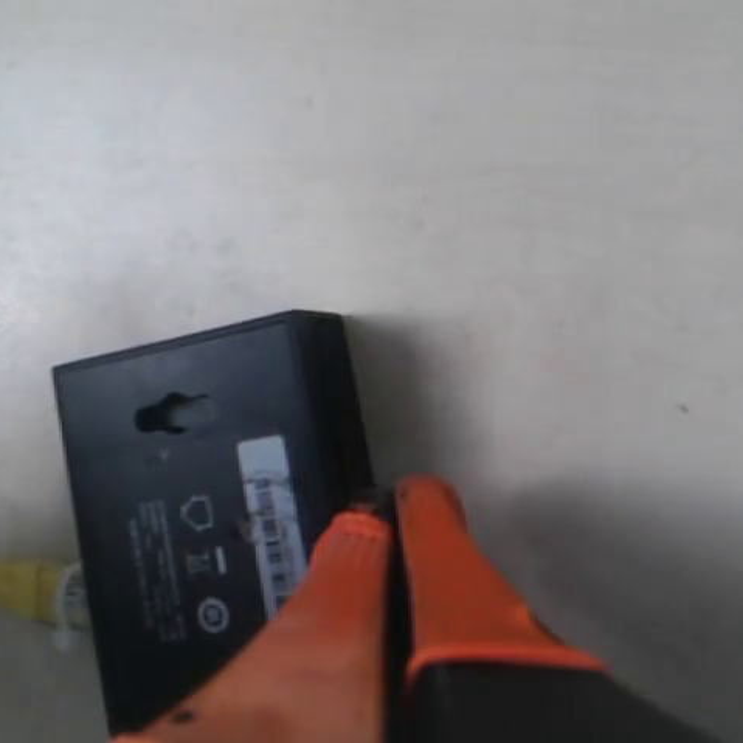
Say whether the black network box at (216, 445) is less than 2 cm from the pincer tips. Yes or no? -> No
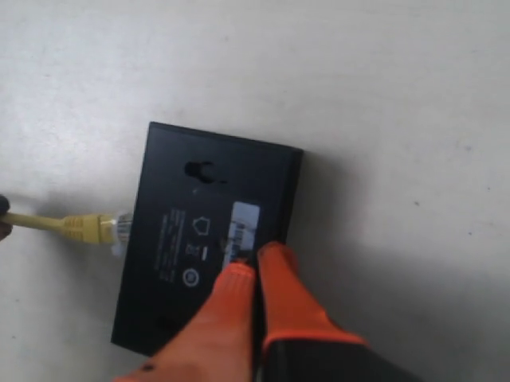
Say whether the black network box at (215, 199) is less than 1 cm from the pincer tips. Yes or no? -> No
